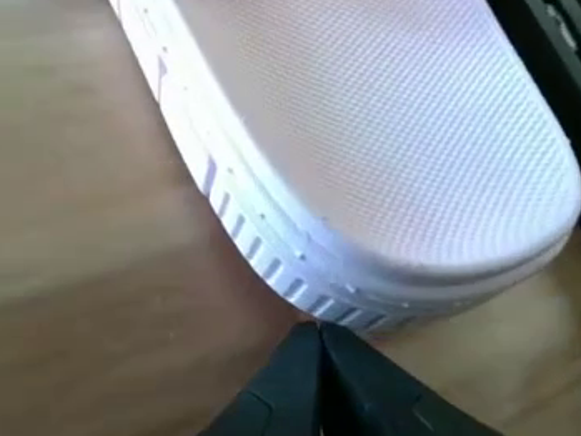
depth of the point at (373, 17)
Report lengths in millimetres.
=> 123 millimetres, roughly.
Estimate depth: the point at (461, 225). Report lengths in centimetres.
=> The camera is 10.4 centimetres from the point at (461, 225).
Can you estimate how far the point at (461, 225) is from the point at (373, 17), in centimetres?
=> Straight line: 5.2 centimetres.
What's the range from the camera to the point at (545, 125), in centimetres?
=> About 12.3 centimetres.
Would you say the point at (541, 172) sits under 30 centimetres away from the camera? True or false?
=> True.
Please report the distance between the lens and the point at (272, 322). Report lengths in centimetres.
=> Roughly 11.5 centimetres from the viewpoint.
